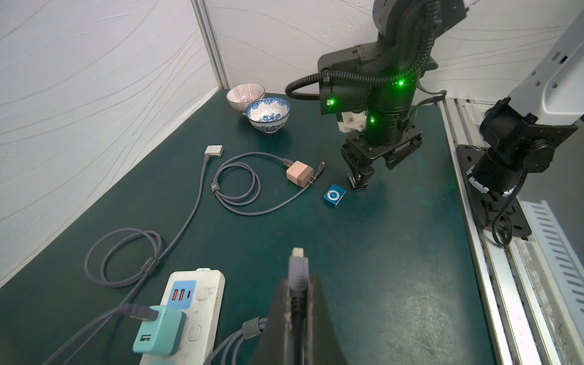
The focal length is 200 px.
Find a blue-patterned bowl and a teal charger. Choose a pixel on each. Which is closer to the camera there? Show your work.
Blue-patterned bowl: at (268, 112), depth ≈ 58.1 cm
Teal charger: at (157, 340), depth ≈ 21.8 cm
Compare the depths: 21.8 < 58.1
Closer to the camera: teal charger
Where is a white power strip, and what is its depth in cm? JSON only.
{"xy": [193, 292], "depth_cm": 28.6}
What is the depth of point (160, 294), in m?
0.318
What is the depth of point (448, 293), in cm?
28.3
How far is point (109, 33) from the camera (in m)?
0.446
